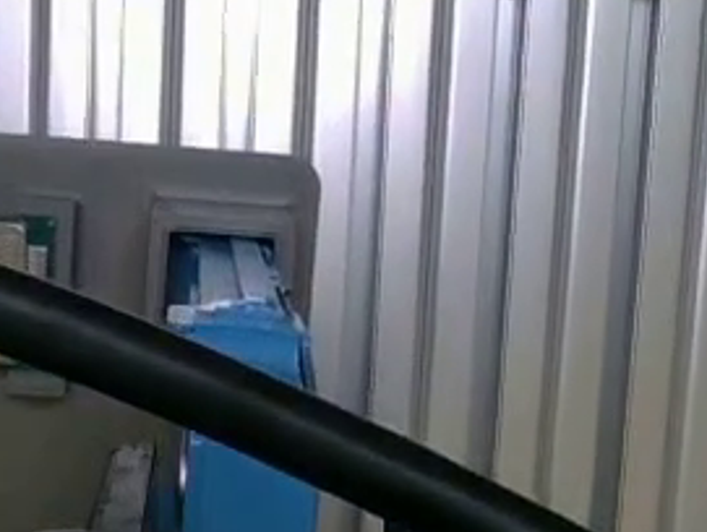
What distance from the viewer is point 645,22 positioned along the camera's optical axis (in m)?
0.321

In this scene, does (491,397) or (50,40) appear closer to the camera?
(50,40)

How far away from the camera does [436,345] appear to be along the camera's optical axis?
32.2cm

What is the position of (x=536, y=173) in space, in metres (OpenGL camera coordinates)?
(0.054, 0.028, -0.320)

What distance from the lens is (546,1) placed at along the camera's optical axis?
0.314 metres

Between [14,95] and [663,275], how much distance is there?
20.4 cm

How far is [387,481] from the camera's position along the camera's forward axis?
8.6 centimetres

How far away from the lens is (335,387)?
32.0 cm

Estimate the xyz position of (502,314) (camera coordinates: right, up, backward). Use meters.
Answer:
(0.044, -0.014, -0.325)

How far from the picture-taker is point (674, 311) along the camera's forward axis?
0.333 m

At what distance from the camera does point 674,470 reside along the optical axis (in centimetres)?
34.0

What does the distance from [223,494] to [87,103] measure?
0.177 m

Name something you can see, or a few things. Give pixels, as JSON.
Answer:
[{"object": "disk", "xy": [243, 462]}]

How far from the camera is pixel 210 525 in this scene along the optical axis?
15.3cm

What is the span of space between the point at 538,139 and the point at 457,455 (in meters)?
0.100

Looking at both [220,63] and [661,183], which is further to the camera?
[661,183]

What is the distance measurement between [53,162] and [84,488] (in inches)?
3.91
